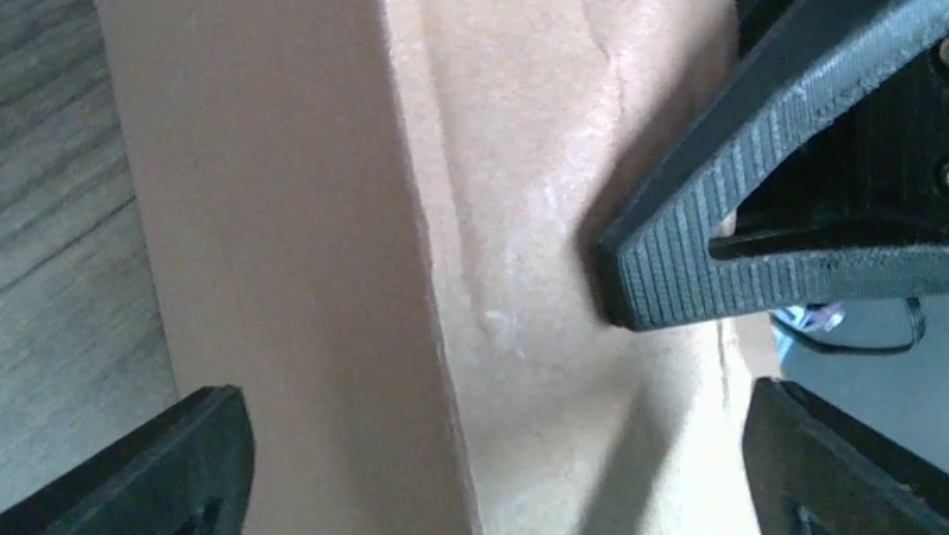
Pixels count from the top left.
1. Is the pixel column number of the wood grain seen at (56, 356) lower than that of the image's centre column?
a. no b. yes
b
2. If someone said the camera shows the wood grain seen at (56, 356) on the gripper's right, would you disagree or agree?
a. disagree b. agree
a
